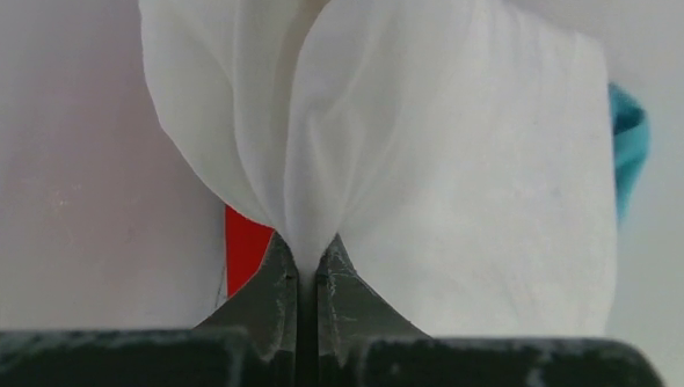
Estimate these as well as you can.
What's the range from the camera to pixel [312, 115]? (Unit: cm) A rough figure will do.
12 centimeters
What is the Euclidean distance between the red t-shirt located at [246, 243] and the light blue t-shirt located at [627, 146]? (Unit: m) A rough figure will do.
0.25 meters
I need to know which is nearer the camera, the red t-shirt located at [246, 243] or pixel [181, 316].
the red t-shirt located at [246, 243]
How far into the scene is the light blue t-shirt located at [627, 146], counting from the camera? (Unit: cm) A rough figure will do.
31 centimeters
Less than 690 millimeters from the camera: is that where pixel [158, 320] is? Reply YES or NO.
YES
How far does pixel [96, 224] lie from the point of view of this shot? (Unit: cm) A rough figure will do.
32 centimeters
